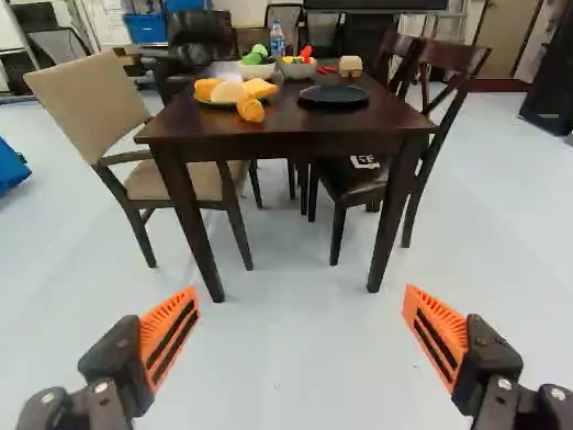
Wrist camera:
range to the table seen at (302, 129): 704 millimetres
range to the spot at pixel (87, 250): 1485 millimetres
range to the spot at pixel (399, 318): 1036 millimetres
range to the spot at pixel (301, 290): 1181 millimetres
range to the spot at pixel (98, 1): 3343 millimetres
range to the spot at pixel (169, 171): 755 millimetres
